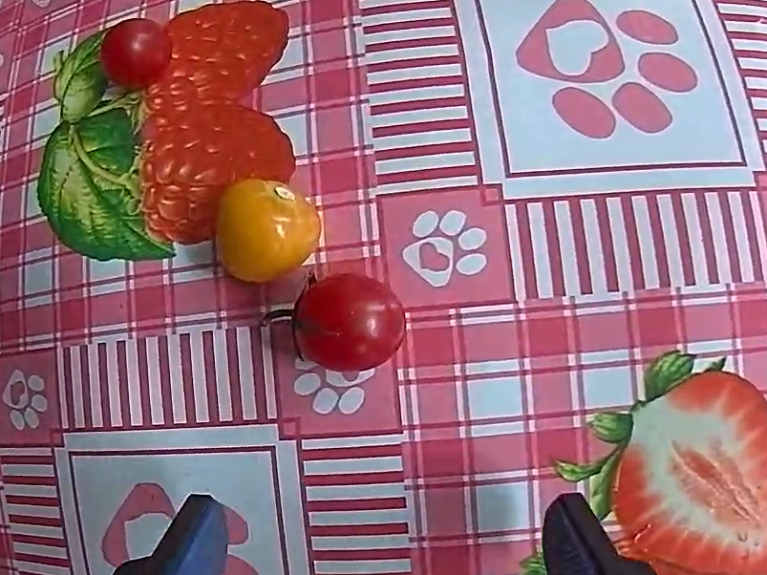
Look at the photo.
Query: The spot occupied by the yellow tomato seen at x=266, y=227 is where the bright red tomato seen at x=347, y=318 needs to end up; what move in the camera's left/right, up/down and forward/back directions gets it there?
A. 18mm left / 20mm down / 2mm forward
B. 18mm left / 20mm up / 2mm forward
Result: B. 18mm left / 20mm up / 2mm forward
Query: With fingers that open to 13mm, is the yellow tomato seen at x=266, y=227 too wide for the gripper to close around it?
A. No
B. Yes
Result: B. Yes
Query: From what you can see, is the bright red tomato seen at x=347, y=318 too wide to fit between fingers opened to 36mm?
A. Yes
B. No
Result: B. No
